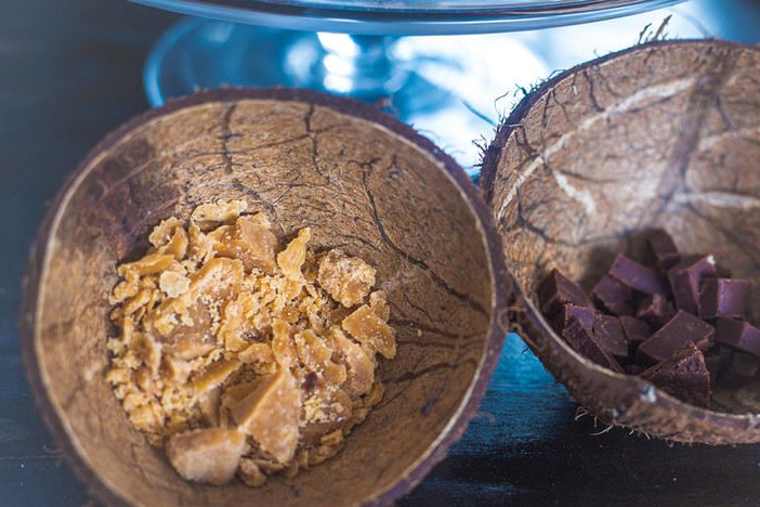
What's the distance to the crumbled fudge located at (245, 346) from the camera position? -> 9.6 in
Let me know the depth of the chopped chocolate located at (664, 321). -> 11.2 in
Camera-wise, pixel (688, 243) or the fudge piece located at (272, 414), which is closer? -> the fudge piece located at (272, 414)
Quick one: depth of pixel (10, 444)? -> 10.1 in
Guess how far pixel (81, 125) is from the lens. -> 13.4 in
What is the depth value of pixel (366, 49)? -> 14.2 in
